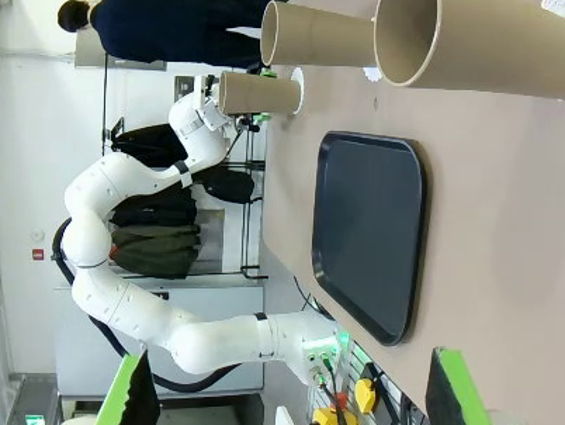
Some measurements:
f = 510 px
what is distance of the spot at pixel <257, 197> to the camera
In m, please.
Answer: 4.501 metres.
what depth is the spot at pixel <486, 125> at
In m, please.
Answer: 0.464 metres.
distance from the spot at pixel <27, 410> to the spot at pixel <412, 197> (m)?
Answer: 4.879 metres.
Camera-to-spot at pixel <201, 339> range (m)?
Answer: 1.059 metres.
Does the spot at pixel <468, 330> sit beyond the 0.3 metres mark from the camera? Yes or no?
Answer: Yes.
